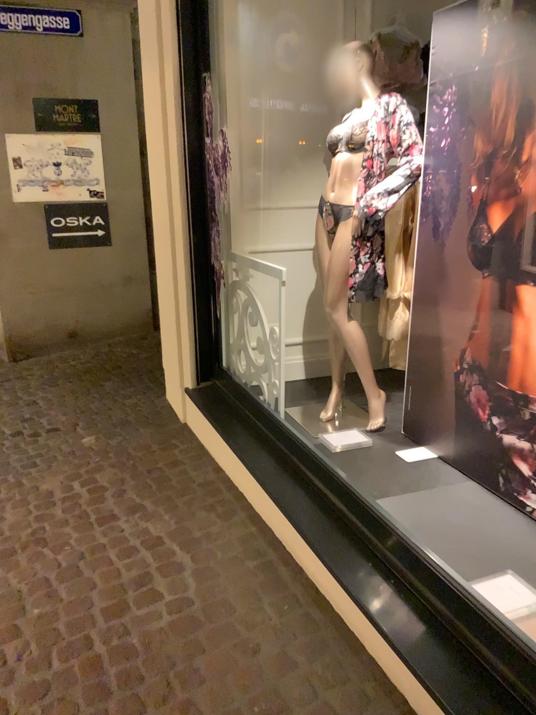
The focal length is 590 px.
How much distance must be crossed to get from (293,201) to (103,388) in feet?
6.80

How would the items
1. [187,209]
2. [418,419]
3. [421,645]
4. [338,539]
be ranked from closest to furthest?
[421,645], [338,539], [418,419], [187,209]

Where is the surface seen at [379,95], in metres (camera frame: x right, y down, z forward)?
(0.49, -1.11, 2.61)

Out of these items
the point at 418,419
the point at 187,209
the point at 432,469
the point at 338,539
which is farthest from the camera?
the point at 187,209

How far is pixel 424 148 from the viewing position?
2523 mm

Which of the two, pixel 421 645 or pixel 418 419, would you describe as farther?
pixel 418 419

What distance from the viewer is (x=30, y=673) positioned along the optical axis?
1.77 meters

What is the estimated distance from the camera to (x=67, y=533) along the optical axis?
8.28ft

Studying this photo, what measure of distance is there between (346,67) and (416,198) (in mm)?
682

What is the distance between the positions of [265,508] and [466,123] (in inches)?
67.0

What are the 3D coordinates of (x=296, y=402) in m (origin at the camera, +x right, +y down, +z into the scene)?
(0.19, 0.35, 3.92)

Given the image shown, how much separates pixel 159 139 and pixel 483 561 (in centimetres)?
279

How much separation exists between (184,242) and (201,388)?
824 millimetres

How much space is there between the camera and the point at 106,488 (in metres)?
2.90

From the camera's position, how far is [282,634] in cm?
184

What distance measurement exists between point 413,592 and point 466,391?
3.10 ft

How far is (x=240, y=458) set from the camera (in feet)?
8.95

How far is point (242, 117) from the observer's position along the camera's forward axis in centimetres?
314

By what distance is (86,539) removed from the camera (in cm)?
246

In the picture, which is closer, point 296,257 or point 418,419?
point 418,419

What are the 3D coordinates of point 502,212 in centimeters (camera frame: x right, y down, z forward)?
(84, -49, 212)

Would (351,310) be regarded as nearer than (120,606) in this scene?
No

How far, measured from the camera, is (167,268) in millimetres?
3467
